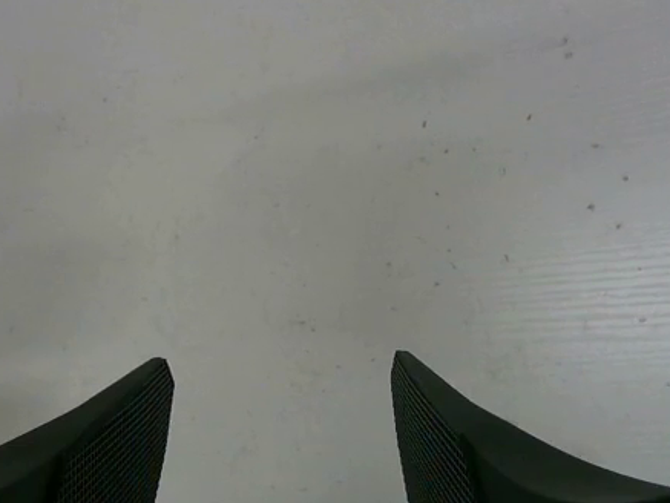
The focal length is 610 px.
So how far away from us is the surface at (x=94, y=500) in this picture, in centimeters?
8.9 cm
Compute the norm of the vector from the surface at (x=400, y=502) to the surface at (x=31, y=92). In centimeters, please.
39.9 cm
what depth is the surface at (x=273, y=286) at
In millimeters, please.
338 mm
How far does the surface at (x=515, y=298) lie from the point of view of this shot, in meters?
0.288 m
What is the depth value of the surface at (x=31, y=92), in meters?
0.457 m
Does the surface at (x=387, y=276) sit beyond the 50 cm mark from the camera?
no
